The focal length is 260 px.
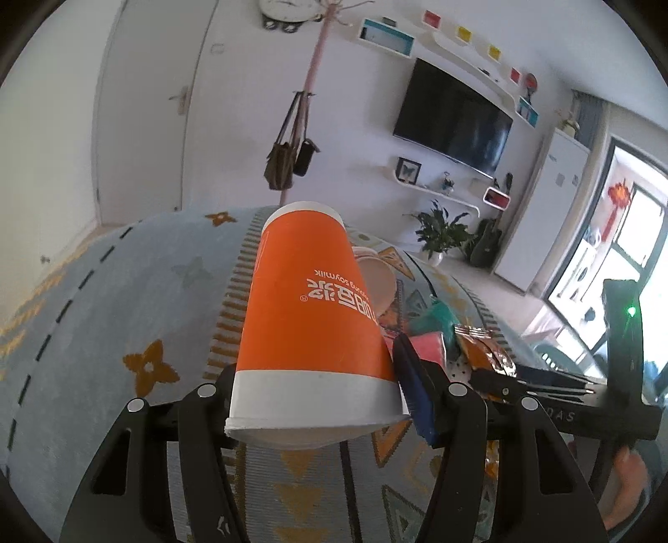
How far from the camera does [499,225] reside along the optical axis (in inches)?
84.88

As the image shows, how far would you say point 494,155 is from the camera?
1678 millimetres

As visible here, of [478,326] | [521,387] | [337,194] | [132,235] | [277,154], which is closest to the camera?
[521,387]

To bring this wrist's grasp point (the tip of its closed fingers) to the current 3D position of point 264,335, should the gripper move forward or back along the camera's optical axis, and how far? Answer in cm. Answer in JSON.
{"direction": "back", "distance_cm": 4.8}

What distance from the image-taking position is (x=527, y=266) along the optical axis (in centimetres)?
204.2

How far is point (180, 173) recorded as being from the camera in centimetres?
135.6

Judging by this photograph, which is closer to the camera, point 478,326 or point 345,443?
point 345,443

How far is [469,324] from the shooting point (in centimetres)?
25.8

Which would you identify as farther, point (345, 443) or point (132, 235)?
point (132, 235)

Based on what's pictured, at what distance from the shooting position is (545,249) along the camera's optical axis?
6.126ft

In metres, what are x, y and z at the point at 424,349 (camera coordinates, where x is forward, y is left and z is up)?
(0.173, -0.066, -0.053)

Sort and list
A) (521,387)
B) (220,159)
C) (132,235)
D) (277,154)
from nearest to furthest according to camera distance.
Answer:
(521,387)
(132,235)
(277,154)
(220,159)

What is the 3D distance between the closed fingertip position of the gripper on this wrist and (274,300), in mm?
50

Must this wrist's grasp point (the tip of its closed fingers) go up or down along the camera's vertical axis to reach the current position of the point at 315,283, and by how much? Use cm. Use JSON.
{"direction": "up", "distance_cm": 3.2}

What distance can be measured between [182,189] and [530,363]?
1.850m

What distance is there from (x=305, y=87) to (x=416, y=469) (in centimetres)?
147.2

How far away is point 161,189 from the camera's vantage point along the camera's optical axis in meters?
1.369

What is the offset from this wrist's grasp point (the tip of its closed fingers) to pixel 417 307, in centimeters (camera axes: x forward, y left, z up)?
(13.2, -8.9, 0.2)

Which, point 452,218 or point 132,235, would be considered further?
point 452,218

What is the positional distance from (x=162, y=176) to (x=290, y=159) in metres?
0.914

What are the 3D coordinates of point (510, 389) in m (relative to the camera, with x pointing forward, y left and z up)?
(0.130, -0.119, -0.076)

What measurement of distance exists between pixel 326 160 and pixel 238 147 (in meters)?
0.569

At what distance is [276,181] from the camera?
124.4cm

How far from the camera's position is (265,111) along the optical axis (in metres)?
1.268

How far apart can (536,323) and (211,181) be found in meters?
2.844

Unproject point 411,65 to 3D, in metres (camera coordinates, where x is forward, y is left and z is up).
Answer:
(1.203, -0.506, 1.387)

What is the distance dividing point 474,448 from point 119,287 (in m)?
0.250
